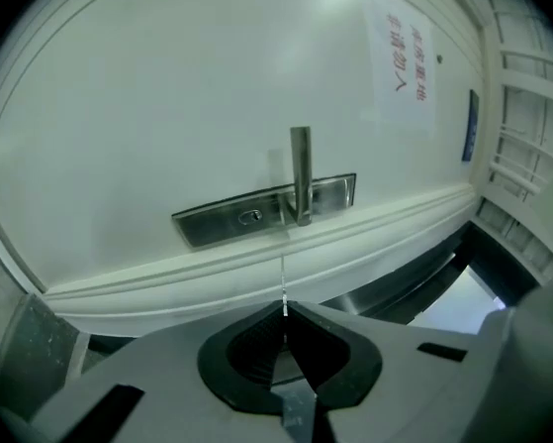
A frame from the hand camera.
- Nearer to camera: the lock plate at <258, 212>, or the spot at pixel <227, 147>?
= spot at pixel <227, 147>
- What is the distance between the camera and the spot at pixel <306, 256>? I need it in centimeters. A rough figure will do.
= 27
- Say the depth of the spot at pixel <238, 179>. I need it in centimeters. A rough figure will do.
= 21
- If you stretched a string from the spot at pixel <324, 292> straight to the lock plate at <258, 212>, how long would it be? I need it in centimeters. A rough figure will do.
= 31
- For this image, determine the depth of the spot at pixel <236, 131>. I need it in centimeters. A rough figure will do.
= 18
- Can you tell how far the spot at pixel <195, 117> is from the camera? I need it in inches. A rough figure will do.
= 6
